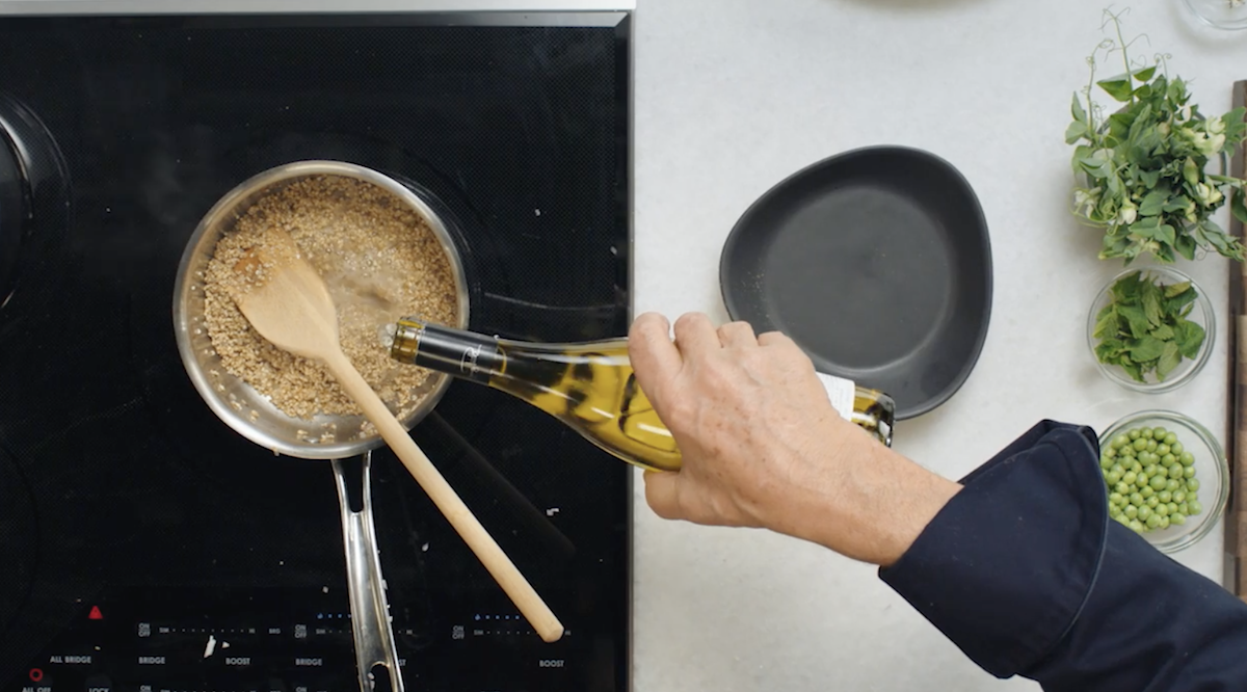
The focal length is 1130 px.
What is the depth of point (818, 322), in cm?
73.6
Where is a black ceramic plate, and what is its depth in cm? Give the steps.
Pixel: (869, 272)
Edges: (749, 207), (984, 331)
Apparent span = sqrt((984 - 749)^2 + (331 - 207)^2) = 266 px
Actual span: about 17.3 cm
Depth = focal length * actual span / apparent span = 1130 * 17.3 / 266 = 73.5 cm
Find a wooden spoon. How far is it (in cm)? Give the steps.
Pixel: (314, 337)
Edges: (250, 250), (557, 636)
Apparent span = sqrt((557 - 250)^2 + (636 - 250)^2) = 493 px
Actual span: about 29.5 cm
Depth = focal length * actual span / apparent span = 1130 * 29.5 / 493 = 67.6 cm
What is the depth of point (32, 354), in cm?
71.1
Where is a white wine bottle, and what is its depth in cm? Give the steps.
Pixel: (588, 388)
Edges: (387, 347), (887, 441)
Apparent span = sqrt((887 - 387)^2 + (441 - 347)^2) = 509 px
Actual span: about 29.8 cm
Depth = focal length * actual span / apparent span = 1130 * 29.8 / 509 = 66.2 cm
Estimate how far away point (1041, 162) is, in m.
0.739
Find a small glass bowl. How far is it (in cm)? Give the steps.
Pixel: (1203, 473)
Edges: (1156, 410), (1208, 534)
Apparent span = sqrt((1208 - 1156)^2 + (534 - 410)^2) = 134 px
Actual span: about 8.7 cm
Depth = focal length * actual span / apparent span = 1130 * 8.7 / 134 = 73.4 cm
